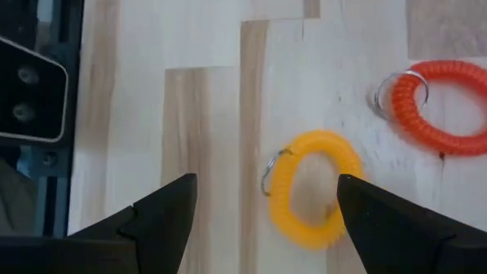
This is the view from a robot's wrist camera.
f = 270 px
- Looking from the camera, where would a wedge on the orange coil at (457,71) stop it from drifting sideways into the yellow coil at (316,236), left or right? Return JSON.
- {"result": "left"}
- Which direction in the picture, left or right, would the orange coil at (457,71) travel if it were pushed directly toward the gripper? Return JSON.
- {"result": "left"}
